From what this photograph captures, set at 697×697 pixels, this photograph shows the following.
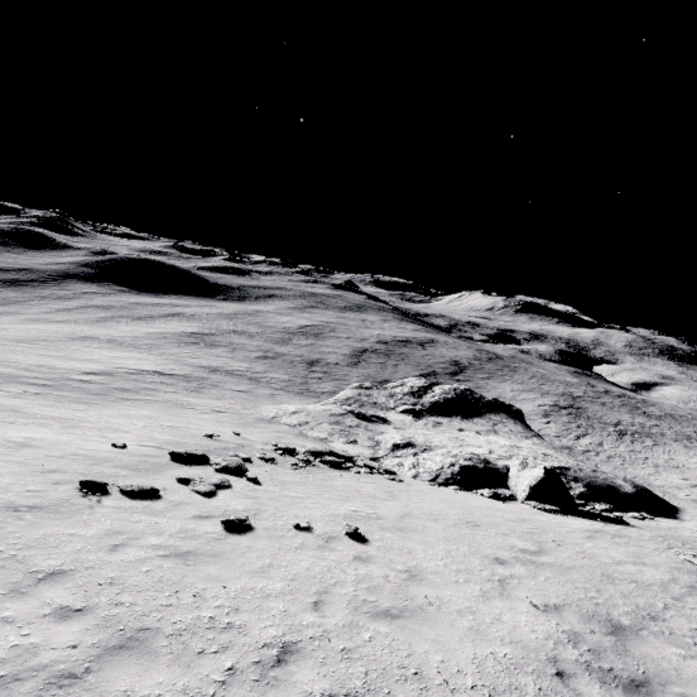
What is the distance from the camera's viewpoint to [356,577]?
28.2ft

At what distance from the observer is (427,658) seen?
21.5ft

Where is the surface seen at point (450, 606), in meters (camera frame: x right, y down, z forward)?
(1.99, 5.14, 8.19)

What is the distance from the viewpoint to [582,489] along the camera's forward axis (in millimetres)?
24014

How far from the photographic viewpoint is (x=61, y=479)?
1081cm

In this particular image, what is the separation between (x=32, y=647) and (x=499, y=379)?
76232 mm

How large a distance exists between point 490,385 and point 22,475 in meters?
67.7

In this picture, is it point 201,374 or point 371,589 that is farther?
point 201,374

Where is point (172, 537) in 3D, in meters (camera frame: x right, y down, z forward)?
(-3.87, 4.16, 8.70)

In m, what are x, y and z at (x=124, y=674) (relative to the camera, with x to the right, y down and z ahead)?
(-2.86, 4.17, 5.05)

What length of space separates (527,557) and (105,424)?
1784 cm

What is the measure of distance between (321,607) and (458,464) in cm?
1622

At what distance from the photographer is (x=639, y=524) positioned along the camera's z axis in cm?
1900

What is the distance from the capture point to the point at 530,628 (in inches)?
317

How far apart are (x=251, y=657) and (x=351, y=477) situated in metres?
12.5

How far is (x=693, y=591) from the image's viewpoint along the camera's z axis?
1103 cm

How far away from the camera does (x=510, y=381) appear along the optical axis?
74.1 metres

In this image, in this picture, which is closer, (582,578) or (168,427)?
(582,578)

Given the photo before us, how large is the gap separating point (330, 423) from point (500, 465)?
12055 millimetres

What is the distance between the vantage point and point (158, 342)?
190ft

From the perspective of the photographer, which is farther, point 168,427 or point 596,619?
point 168,427

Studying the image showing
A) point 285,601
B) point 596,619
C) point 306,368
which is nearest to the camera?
point 285,601

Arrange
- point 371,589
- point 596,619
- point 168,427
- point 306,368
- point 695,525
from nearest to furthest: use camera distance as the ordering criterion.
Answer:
point 371,589, point 596,619, point 168,427, point 695,525, point 306,368
